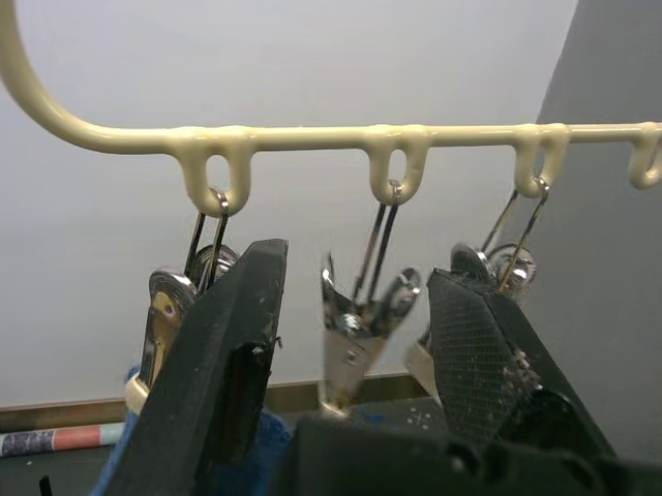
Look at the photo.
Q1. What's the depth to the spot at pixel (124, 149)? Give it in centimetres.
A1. That's 13.0 centimetres.

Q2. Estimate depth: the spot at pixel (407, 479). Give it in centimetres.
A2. Maybe 4.4 centimetres.

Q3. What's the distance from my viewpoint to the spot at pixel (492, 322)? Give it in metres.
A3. Roughly 0.075 metres from the viewpoint.

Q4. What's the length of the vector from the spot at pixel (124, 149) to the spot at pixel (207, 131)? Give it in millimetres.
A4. Somewhere around 29 millimetres.

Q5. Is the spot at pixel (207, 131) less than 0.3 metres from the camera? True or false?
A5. true

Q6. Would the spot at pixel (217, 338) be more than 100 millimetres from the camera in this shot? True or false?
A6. false

